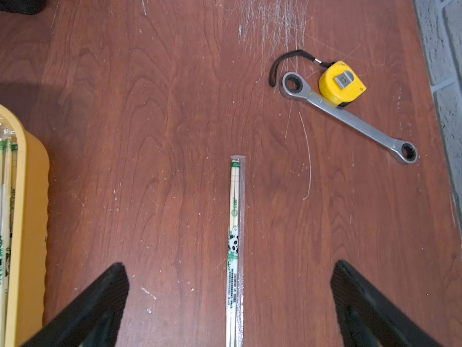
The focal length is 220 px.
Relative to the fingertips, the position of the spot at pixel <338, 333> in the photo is lower.
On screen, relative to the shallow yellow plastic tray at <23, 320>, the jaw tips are higher.
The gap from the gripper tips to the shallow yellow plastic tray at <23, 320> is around 19.7cm.
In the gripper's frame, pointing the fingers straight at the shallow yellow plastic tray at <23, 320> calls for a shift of 16.5cm to the left and 10.2cm down.
